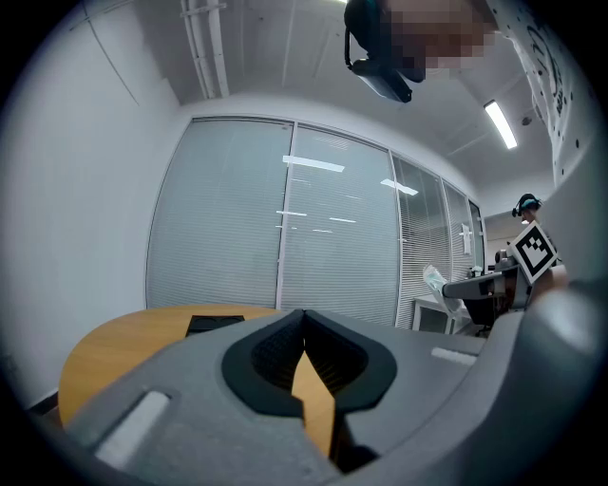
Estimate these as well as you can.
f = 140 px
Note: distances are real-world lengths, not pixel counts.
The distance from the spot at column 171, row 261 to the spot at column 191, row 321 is 30.1 inches.
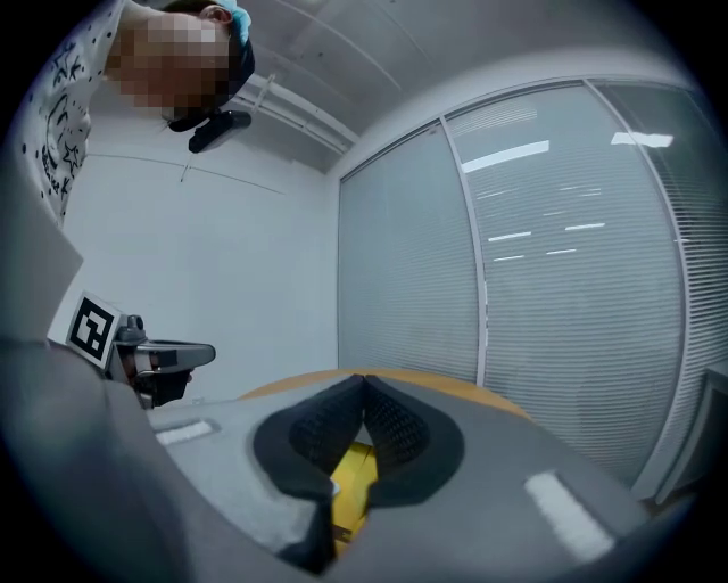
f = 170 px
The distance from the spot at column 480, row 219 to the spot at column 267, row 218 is 61.8 inches.
